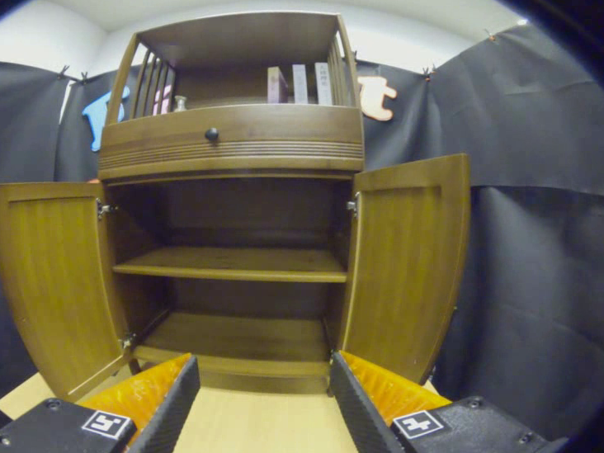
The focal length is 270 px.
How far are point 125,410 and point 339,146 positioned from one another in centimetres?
50.7

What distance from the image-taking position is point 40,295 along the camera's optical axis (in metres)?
0.270

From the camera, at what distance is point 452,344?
91.3cm

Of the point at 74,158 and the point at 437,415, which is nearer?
the point at 437,415

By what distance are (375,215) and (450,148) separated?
918 millimetres

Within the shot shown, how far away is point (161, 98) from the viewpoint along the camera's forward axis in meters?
0.679

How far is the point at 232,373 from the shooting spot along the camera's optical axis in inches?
20.80

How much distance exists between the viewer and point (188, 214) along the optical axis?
31.66 inches

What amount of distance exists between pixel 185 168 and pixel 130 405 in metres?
0.466

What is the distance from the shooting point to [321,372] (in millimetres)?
551

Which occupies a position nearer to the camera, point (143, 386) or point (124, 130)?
point (143, 386)

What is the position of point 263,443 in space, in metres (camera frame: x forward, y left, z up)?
(0.356, 0.057, -0.497)

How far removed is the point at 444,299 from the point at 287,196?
2.141ft

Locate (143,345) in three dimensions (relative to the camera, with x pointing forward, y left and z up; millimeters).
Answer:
(568, 438, -373)

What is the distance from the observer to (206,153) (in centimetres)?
45.6

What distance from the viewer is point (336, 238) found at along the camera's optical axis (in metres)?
0.693

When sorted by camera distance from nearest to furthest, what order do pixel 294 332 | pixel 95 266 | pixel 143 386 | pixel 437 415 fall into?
pixel 437 415, pixel 143 386, pixel 95 266, pixel 294 332

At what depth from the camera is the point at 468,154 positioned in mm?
898

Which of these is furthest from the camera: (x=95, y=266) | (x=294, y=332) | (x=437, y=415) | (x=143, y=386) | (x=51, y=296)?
(x=294, y=332)

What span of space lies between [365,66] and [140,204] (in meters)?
1.212

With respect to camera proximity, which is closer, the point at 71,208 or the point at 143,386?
the point at 143,386

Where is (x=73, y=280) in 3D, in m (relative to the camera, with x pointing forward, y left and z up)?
(0.360, 0.446, -0.108)

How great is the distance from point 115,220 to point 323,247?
1.971 feet
